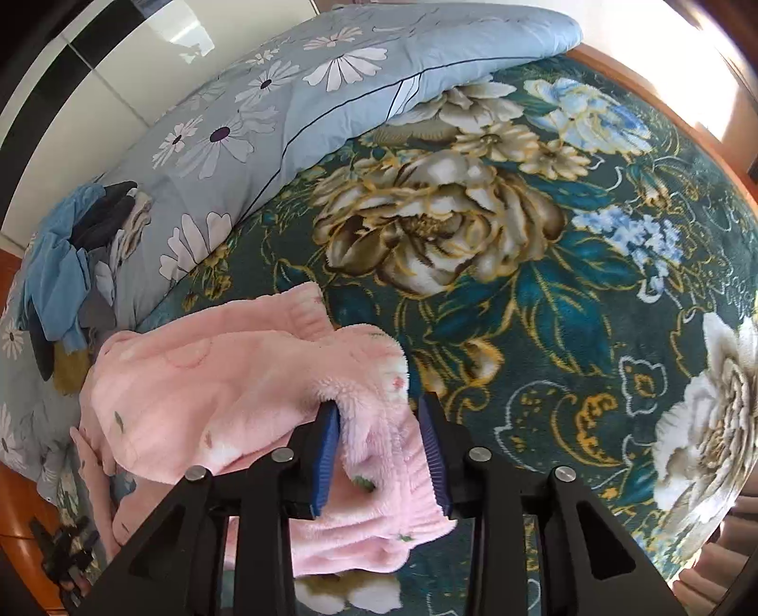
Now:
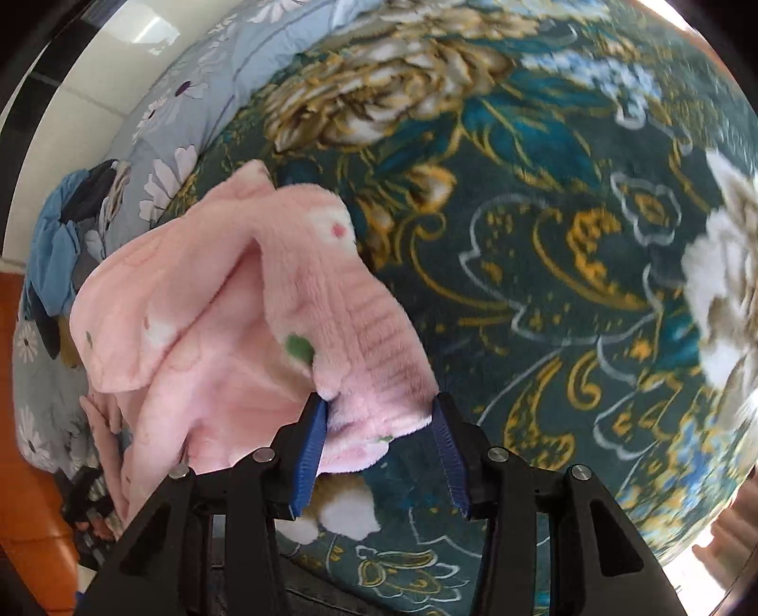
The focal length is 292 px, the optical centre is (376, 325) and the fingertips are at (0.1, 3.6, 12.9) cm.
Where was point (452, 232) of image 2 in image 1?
[493, 407]
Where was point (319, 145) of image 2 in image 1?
[376, 279]
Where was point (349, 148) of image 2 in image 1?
[408, 293]
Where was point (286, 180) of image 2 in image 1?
[340, 310]
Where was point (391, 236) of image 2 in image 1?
[442, 401]
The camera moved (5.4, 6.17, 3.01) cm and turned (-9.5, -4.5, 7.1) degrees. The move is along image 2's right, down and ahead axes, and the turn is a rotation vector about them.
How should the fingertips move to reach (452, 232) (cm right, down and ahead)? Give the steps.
Match in image 1: (493, 407)
Lens distortion: too large to triangulate
Depth by eye ≈ 14.1 cm
Right of the camera ≈ 3.9 cm
Down from the camera ≈ -4.8 cm
Offset = (right, down, depth) − fingertips = (3.9, -4.8, 14.1) − (0.1, 3.6, 12.9) = (3.8, -8.4, 1.2) cm
Between the fingers? no
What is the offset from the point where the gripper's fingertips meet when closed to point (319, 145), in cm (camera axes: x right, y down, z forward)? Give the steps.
Match in image 1: (376, 279)
Lens distortion: too large to triangulate
Depth by eye ≈ 18.8 cm
Right of the camera ≈ -4.3 cm
Down from the camera ≈ -13.7 cm
Offset = (right, down, depth) − fingertips = (-4.3, -13.7, 18.8) − (0.1, 3.6, 12.9) = (-4.4, -17.3, 5.9) cm
Between the fingers? no
